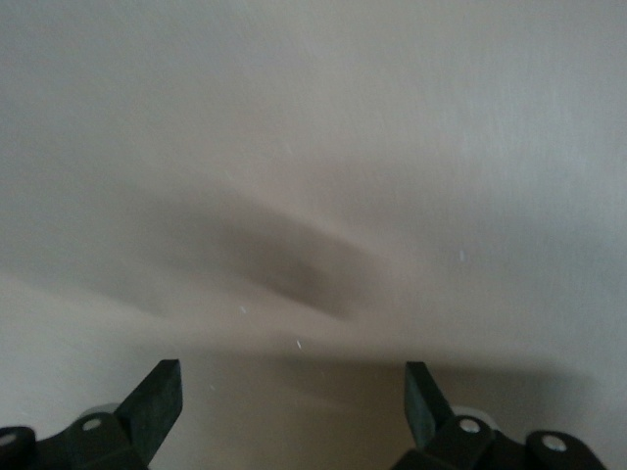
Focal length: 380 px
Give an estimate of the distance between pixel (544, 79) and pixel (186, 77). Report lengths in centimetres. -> 14.4 centimetres
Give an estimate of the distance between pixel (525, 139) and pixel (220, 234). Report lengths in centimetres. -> 14.1 centimetres
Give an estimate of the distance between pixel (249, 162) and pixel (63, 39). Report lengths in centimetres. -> 8.6 centimetres
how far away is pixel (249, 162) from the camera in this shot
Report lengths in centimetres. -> 16.6 centimetres
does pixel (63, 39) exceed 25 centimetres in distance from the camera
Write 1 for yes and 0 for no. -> 0
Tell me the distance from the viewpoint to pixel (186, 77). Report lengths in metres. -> 0.153 metres
